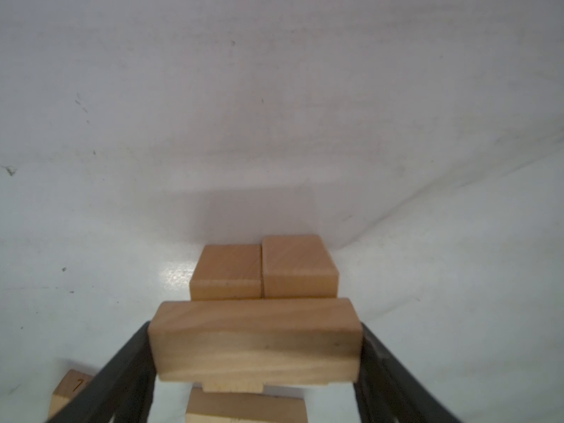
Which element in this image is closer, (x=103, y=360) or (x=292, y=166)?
(x=292, y=166)

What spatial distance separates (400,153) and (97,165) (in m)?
0.14

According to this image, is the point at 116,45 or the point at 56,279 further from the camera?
the point at 56,279

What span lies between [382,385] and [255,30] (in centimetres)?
12.2

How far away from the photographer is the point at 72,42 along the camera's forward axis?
8.2cm

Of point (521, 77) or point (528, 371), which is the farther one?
point (528, 371)

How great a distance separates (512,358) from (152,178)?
0.23 metres

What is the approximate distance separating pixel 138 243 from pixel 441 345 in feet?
0.59

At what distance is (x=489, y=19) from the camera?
0.10m

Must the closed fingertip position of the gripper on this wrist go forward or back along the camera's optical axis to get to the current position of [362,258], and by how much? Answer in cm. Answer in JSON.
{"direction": "forward", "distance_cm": 3.4}

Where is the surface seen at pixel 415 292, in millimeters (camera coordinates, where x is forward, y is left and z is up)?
(140, -71, -41)

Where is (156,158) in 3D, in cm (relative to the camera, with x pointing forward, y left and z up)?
(10.1, 5.8, 2.3)

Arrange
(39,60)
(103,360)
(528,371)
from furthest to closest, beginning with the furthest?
(528,371) → (103,360) → (39,60)

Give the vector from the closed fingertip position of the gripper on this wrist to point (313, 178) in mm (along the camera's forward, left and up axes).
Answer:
(17, -27, 61)

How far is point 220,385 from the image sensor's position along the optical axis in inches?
3.52

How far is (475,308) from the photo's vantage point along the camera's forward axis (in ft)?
0.48

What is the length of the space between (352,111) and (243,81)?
0.05 m

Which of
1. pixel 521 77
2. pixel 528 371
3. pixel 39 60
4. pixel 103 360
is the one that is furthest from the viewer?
pixel 528 371

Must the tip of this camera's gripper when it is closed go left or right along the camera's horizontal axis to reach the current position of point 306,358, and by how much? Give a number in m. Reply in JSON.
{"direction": "right", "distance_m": 0.021}

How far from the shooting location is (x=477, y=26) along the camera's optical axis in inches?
3.87

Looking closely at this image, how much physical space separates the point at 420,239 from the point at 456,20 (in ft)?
0.29

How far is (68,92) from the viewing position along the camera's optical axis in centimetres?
8.8

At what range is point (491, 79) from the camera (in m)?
0.11

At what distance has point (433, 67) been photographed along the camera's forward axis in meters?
0.10

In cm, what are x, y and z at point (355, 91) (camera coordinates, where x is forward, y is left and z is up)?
(10.1, -3.0, 4.7)

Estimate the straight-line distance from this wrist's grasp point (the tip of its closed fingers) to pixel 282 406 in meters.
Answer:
0.09

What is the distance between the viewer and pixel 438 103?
0.350 feet
